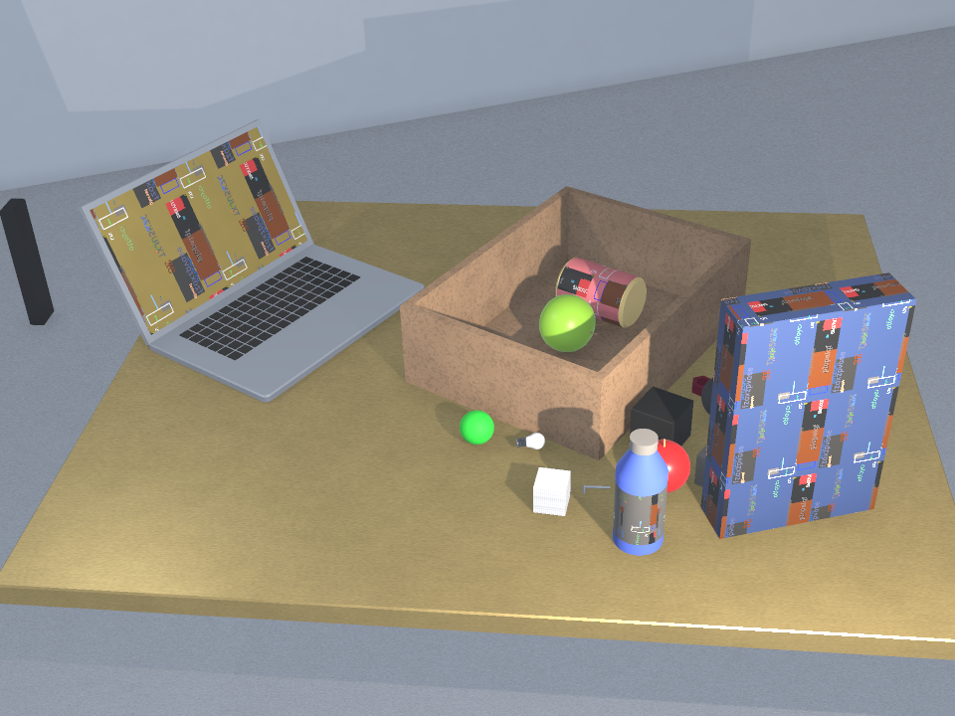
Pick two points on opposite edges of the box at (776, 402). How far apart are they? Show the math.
True span ≈ 20.1 cm
Endpoints: (711, 396), (892, 414)
Apparent span = √((892 - 711)² + (414 - 396)²) = 182 px
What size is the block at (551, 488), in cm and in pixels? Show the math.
True span ≈ 5.0 cm
Endpoints: (549, 513), (554, 469)
Apparent span = √((554 - 549)² + (513 - 469)²) = 44 px
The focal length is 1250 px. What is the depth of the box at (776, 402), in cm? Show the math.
Distance = focal length × true span / apparent span = 1250 × 20.1 / 182 = 138.0 cm
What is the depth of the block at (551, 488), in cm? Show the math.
Distance = focal length × true span / apparent span = 1250 × 5.0 / 44 = 142.0 cm
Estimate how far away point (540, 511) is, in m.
1.440
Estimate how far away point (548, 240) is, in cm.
184.2
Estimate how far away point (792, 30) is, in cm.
426.0
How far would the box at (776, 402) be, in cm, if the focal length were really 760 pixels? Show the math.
Distance = focal length × true span / apparent span = 760 × 20.1 / 182 = 83.9 cm
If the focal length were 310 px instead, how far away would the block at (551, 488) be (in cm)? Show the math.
Distance = focal length × true span / apparent span = 310 × 5.0 / 44 = 35.2 cm
